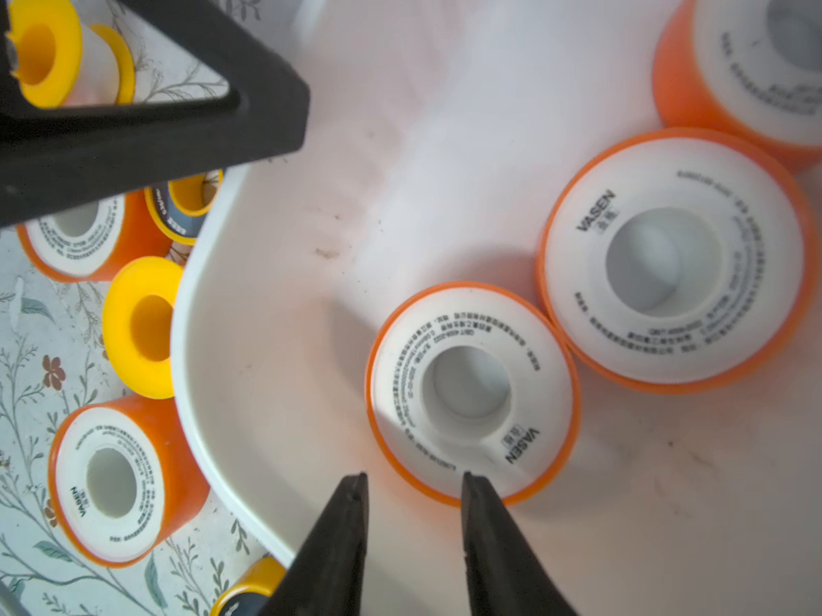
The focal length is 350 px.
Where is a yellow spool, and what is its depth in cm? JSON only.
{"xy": [137, 311], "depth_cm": 15.5}
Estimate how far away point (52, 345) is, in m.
0.201
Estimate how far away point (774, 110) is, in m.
0.096
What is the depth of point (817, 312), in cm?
11.6
